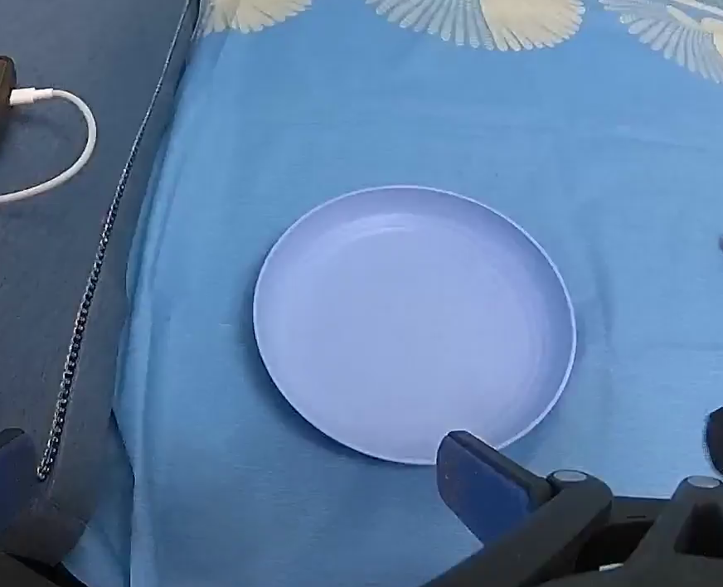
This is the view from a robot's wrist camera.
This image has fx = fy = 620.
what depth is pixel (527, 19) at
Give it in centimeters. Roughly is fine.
61 centimeters

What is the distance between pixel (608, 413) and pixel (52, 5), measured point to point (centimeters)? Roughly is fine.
46 centimeters

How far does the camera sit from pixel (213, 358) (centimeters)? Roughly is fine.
37 centimeters

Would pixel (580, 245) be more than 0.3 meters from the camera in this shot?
yep

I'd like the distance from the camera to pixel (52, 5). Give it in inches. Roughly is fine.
14 inches

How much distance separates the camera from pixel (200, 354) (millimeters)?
366 millimeters

